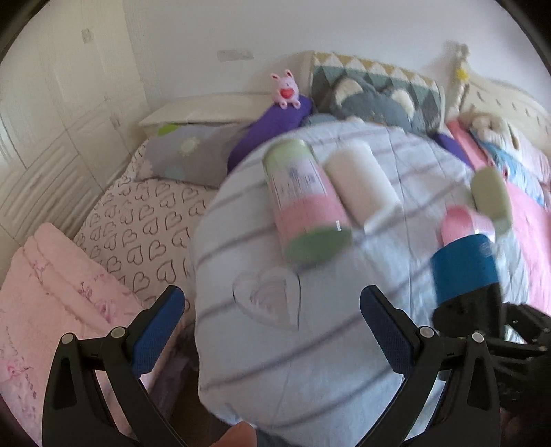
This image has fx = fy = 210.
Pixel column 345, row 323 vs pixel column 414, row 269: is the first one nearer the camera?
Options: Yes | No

Yes

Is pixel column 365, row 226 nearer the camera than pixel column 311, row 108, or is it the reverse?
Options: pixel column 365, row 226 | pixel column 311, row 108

pixel column 365, row 226

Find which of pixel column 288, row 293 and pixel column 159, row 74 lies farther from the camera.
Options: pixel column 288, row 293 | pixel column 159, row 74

pixel column 159, row 74

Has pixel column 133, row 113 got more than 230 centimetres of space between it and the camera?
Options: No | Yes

No

